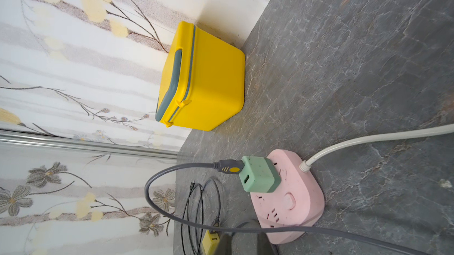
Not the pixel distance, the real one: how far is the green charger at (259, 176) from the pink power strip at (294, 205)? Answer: approx. 4.9 cm
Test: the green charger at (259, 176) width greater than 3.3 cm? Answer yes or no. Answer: yes
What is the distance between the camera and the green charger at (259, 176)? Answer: approx. 21.4 cm
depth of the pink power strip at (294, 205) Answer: approx. 21.0 cm
